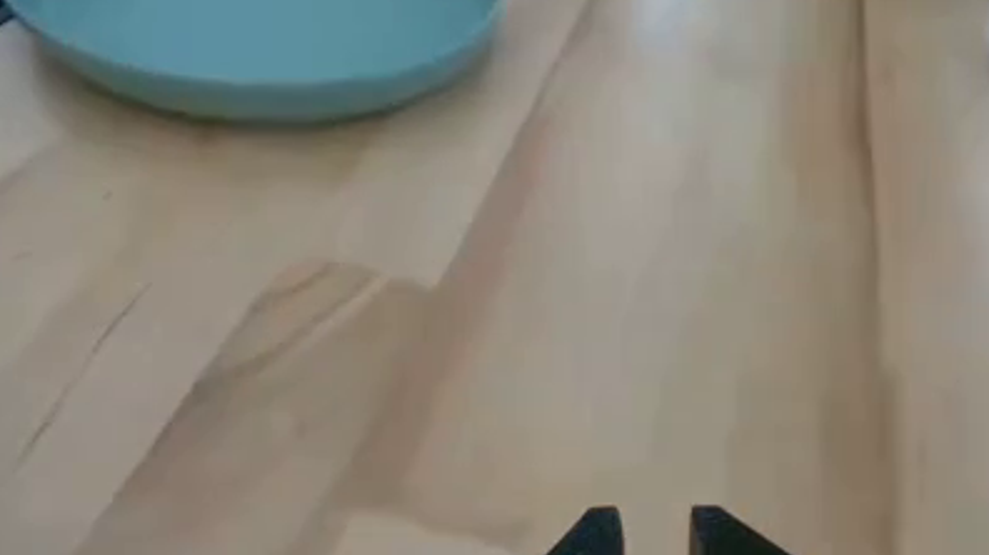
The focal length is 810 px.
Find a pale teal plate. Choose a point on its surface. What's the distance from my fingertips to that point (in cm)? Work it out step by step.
Where the fingertips would meet: at (667, 536), depth: about 10.9 cm
Pale teal plate: at (238, 31), depth: about 31.5 cm
Ahead = object depth - fingertip depth = 31.5 - 10.9 = 20.6 cm
Right of the fingertips: about -14.8 cm
Down from the fingertips: about -16.2 cm
Straight-line distance = sqrt(ahead^2 + right^2 + down^2) = sqrt(20.6^2 + (-14.8)^2 + (-16.2)^2) = 30.1 cm
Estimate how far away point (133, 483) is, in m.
0.186
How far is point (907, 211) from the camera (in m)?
0.311
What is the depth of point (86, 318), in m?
0.214
